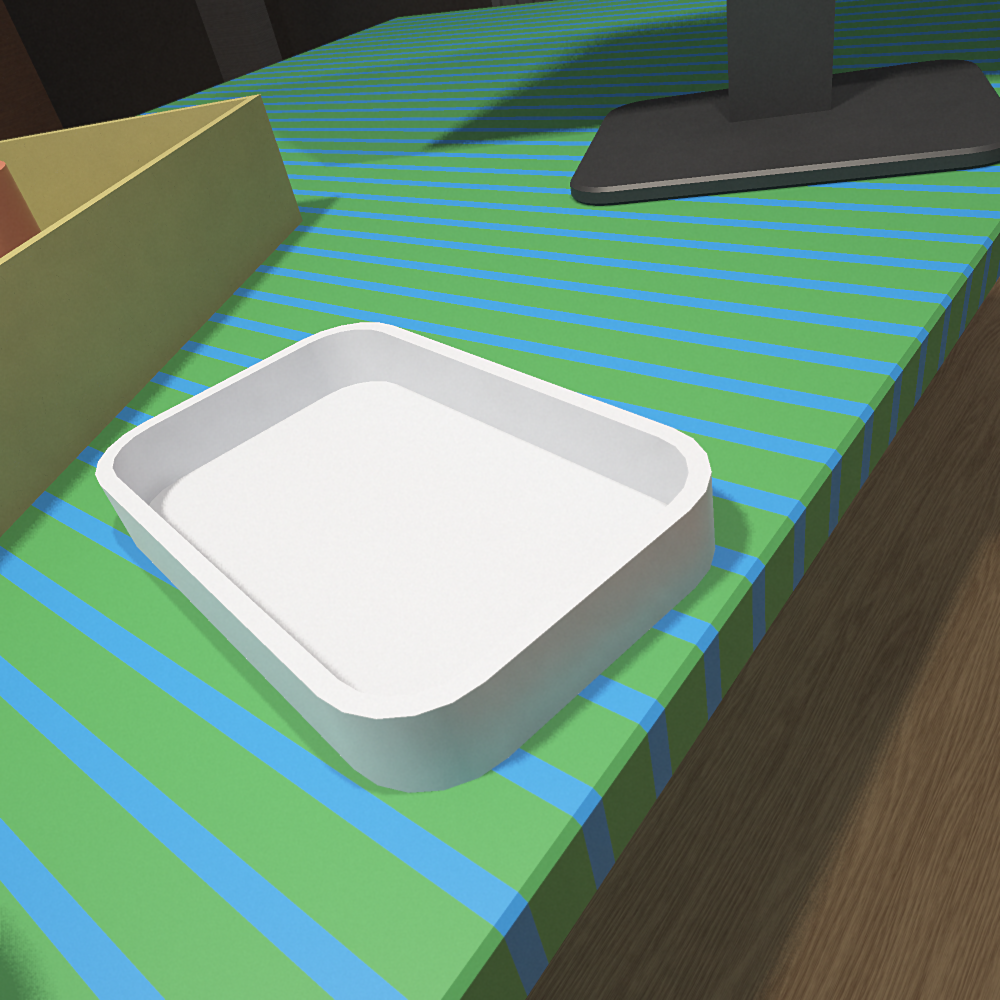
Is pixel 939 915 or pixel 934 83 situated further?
pixel 939 915

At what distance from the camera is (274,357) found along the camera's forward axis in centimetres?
31.7

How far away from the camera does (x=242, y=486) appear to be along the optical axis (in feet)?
0.961

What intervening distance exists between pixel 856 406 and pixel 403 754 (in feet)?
0.591

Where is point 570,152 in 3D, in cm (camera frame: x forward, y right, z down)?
(54.0, 4.5, -22.2)

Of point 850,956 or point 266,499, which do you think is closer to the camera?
point 266,499

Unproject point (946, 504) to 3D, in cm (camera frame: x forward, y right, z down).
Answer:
(114.0, 60.2, 0.6)

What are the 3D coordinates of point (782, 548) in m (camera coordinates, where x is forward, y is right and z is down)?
(0.230, 0.077, 0.013)

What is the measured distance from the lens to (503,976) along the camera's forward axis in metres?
0.163

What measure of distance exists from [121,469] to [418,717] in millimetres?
166

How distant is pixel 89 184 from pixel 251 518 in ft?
1.245

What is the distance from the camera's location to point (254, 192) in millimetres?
479

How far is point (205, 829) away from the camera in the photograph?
0.188m

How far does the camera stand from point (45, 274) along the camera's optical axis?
1.076ft

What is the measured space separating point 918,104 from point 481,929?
18.65 inches

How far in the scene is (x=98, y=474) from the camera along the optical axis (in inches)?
10.70

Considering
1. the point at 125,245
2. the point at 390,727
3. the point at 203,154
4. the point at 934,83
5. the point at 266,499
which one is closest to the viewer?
the point at 390,727

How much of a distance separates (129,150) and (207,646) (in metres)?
0.408

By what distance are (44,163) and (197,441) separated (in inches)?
13.74

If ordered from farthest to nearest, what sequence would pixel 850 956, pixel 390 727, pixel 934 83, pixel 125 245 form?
pixel 850 956, pixel 934 83, pixel 125 245, pixel 390 727

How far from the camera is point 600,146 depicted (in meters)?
0.504

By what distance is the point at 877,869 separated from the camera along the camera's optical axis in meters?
0.782

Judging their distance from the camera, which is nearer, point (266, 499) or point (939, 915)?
point (266, 499)
